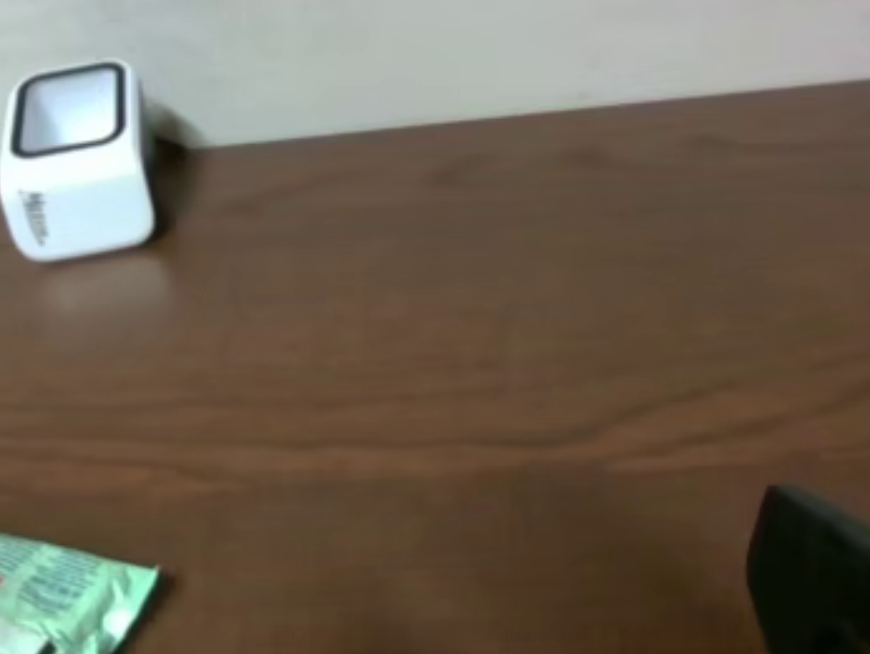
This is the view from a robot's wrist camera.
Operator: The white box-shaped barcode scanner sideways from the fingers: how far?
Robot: My estimate is 0.152 m left.
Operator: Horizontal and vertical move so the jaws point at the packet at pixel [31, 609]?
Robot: 0.096 m left and 0.135 m down should do it.
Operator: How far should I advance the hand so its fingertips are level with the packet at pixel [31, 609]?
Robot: Looks like 0.118 m.
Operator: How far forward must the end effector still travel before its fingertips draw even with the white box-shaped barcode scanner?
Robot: About 0.381 m along the axis.
